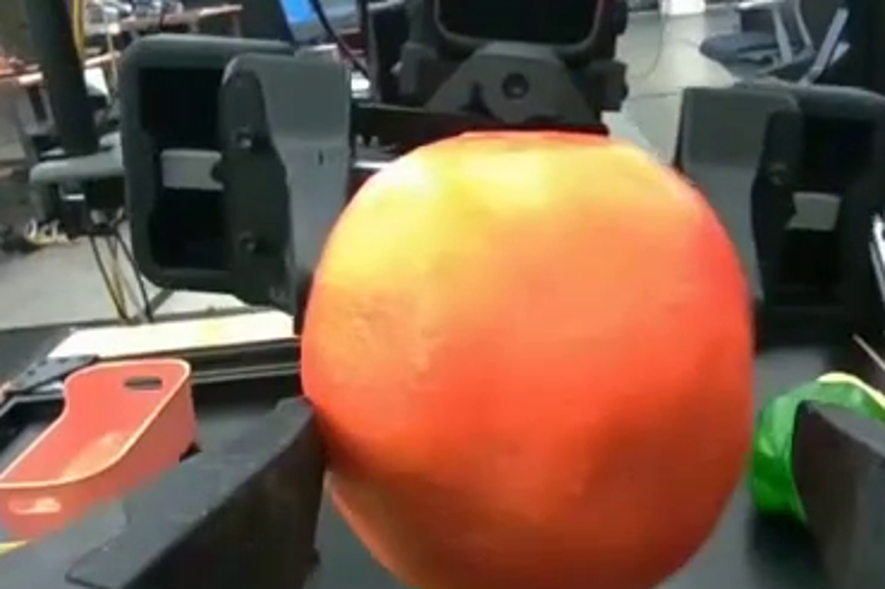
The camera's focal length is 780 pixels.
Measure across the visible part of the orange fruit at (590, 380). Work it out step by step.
Actual size ≈ 6.1 cm
Edges: (304, 380), (749, 380)
Size in the image = 749 - 304 = 445 px
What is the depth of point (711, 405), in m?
0.10
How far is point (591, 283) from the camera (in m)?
0.10
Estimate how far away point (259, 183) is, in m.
0.17
